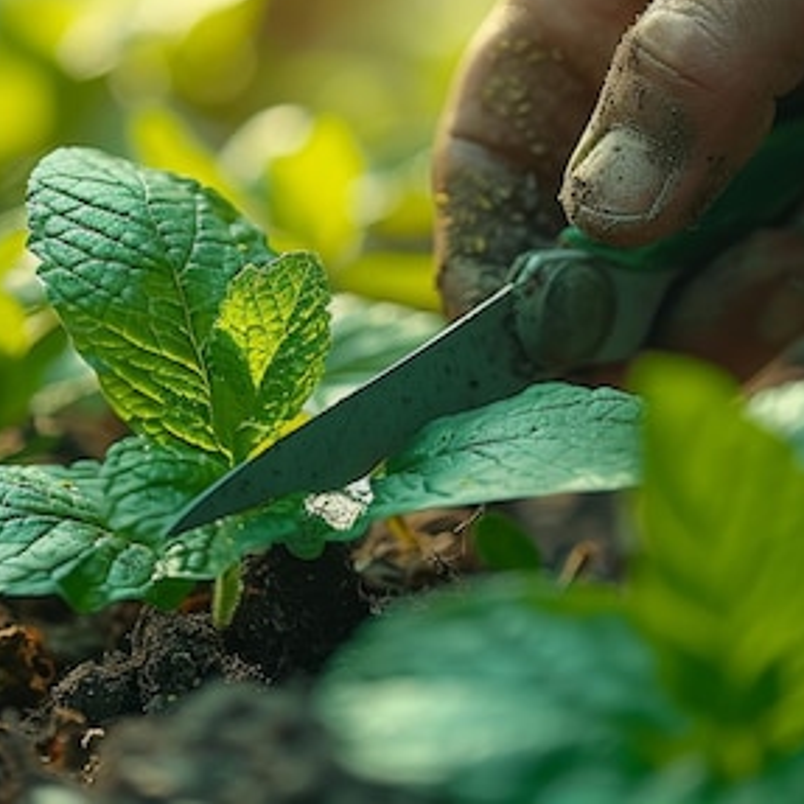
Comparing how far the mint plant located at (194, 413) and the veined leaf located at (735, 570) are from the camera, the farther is the mint plant.
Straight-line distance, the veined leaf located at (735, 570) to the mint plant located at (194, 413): 11.7 cm.
